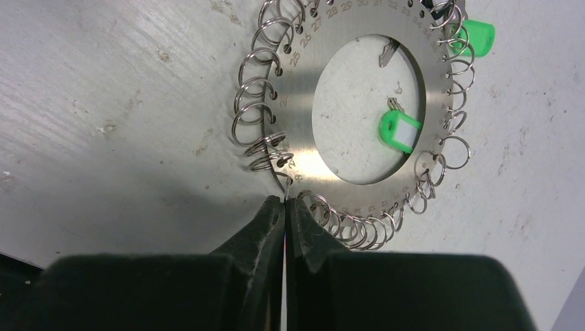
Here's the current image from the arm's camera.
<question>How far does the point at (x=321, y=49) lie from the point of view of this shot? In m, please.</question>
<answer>roughly 0.153 m</answer>
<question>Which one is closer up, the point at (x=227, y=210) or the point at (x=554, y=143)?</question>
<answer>the point at (x=227, y=210)</answer>
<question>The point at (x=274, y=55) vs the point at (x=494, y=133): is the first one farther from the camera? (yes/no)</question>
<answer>no</answer>
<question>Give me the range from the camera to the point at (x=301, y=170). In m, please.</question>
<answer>roughly 0.159 m</answer>
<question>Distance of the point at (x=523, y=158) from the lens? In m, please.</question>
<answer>roughly 0.292 m</answer>
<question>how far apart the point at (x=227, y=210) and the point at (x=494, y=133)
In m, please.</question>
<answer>roughly 0.238 m</answer>
